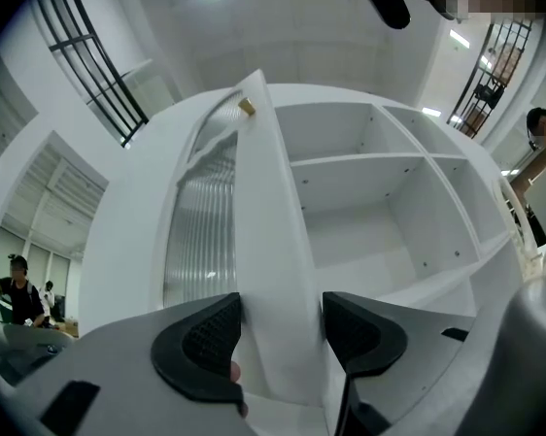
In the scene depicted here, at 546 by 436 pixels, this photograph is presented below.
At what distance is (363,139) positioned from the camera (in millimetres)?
544

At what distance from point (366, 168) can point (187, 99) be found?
2470 mm

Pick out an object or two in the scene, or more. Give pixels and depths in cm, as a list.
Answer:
- cabinet door [268, 218]: 10.6 cm

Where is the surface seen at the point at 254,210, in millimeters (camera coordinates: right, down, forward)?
(-15, -6, 113)

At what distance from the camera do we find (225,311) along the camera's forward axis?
0.071 metres

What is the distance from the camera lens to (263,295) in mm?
91

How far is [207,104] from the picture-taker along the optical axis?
4.119 feet

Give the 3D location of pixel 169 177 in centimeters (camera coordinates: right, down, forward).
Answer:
(-59.3, -23.6, 73.5)

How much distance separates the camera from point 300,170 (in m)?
0.313

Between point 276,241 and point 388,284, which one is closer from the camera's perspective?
point 276,241

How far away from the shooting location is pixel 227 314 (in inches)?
2.85

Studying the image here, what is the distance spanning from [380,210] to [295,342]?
0.568 m

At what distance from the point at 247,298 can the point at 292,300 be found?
0.109 ft

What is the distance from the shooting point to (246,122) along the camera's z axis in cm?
15.3

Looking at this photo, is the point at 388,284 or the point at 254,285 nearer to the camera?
the point at 254,285

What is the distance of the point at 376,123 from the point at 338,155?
211 mm

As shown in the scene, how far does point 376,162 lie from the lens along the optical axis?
304mm

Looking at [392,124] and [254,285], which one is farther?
[392,124]
